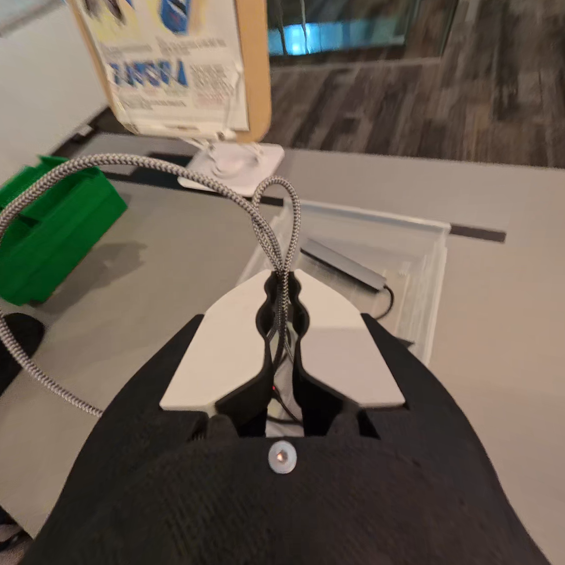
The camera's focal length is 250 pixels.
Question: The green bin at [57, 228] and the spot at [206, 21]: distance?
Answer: 42.4 cm

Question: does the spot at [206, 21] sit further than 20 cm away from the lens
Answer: Yes

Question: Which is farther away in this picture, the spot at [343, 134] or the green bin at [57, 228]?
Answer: The spot at [343, 134]

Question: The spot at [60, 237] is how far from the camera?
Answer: 47.7 cm

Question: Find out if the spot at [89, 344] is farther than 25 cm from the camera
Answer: Yes

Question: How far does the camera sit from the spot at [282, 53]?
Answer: 257.2 cm

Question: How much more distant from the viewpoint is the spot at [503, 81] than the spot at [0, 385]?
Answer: 127.8 cm

